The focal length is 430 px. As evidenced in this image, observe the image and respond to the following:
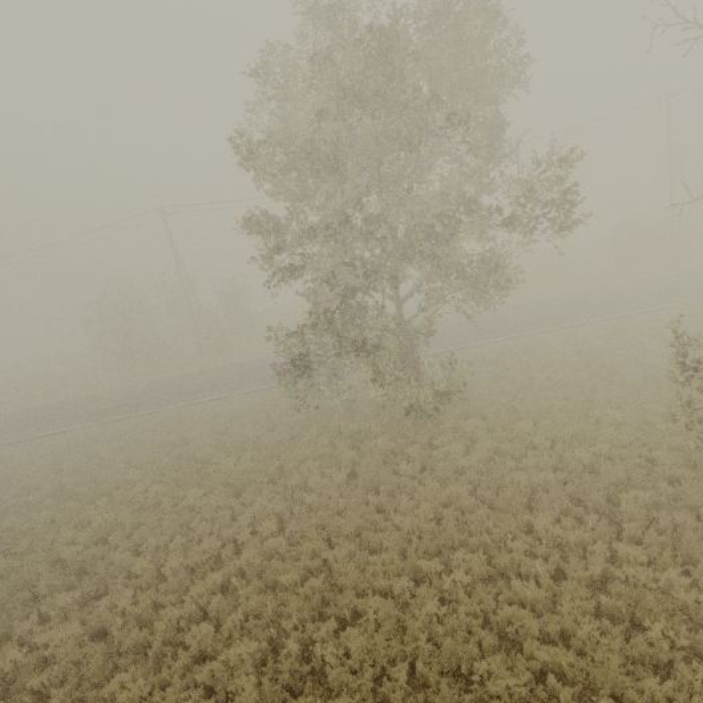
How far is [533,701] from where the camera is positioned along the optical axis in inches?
249

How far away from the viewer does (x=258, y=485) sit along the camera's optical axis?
13.5m

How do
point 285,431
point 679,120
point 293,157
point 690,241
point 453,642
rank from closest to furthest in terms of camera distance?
point 453,642 < point 293,157 < point 285,431 < point 690,241 < point 679,120

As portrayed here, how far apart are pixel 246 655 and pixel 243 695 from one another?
70cm

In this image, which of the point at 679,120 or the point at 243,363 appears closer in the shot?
the point at 243,363

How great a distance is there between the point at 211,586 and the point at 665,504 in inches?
410

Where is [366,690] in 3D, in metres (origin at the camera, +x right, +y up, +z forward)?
(0.23, -5.51, 6.82)

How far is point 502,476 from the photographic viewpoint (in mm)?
11605

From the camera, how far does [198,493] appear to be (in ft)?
45.5

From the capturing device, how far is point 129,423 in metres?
22.5

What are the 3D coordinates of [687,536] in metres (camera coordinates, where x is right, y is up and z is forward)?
(6.36, -3.51, 8.01)

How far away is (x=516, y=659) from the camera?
6.89 meters

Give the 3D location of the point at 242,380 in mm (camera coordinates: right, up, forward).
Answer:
(-6434, -1758, 25025)

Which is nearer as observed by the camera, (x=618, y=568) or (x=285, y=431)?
(x=618, y=568)

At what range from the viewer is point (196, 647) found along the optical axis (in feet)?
26.8

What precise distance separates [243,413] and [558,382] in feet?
45.2

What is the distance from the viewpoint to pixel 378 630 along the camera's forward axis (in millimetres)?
8052

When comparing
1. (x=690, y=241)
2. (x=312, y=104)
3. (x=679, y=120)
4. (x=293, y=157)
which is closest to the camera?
(x=293, y=157)

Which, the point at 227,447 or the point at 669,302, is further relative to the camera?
the point at 669,302

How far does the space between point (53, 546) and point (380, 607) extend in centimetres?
1004

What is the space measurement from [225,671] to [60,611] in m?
5.16
